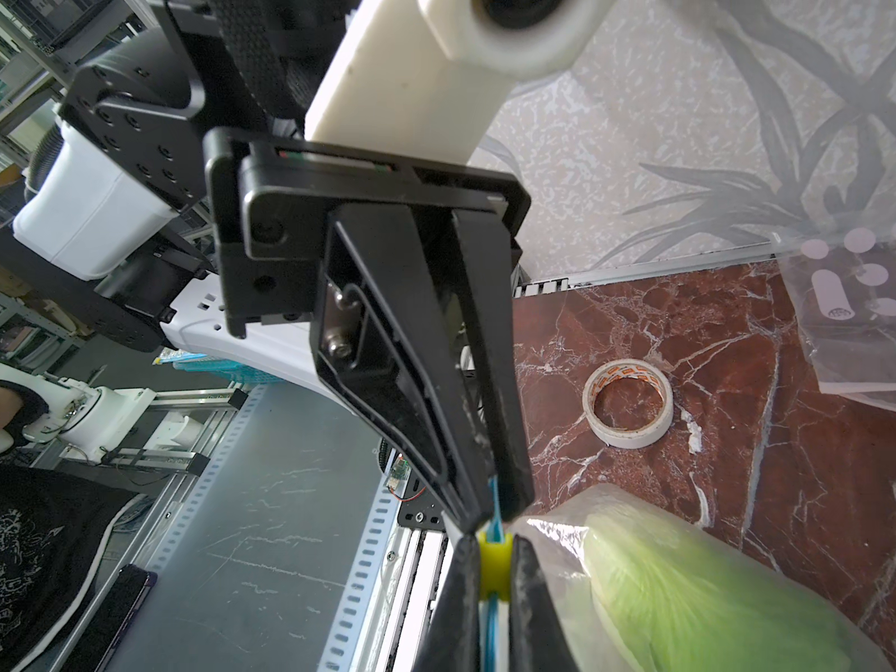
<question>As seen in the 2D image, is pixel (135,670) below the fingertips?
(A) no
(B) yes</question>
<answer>B</answer>
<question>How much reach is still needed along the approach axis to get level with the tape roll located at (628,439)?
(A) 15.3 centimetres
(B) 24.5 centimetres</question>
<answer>B</answer>
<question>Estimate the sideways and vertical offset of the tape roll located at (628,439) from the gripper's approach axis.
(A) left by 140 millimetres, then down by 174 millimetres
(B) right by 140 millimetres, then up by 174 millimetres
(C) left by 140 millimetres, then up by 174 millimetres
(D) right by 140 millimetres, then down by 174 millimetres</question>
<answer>D</answer>
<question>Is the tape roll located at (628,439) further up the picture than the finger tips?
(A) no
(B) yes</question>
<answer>B</answer>
